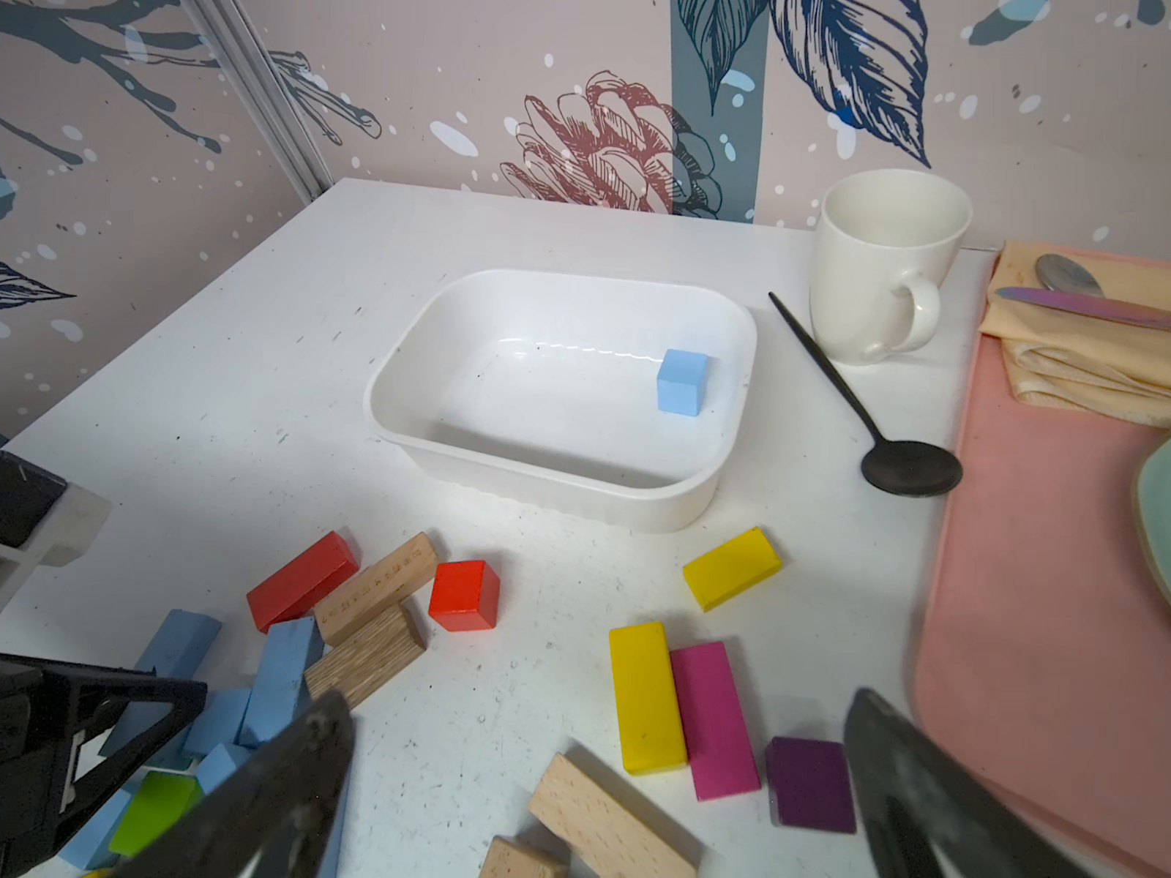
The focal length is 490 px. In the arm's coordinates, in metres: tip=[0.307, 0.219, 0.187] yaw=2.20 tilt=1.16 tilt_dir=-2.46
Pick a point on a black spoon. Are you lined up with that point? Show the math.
Black spoon: pixel (908, 467)
Where the gripper would land, going straight down: (649, 810)
Gap right in the image ≈ 0.161 m
Gap up in the image ≈ 0.150 m
Image right, in the arm's axes = (cos(yaw), sin(yaw)) = (cos(2.20), sin(2.20)) = (-0.589, 0.808)
Image up, in the arm's axes = (-sin(yaw), cos(yaw)) = (-0.808, -0.589)
Move = gap right × image right + gap up × image up = 0.161 × (-0.589, 0.808) + 0.150 × (-0.808, -0.589) = (-0.216, 0.042) m
New position = tip + move = (0.307, 0.219) + (-0.216, 0.042) = (0.091, 0.261) m
Distance to move = √((-0.216)² + 0.042²) = 0.220 m
Lined up (within 0.02 m)? 0.220 ≥ 0.02, so no
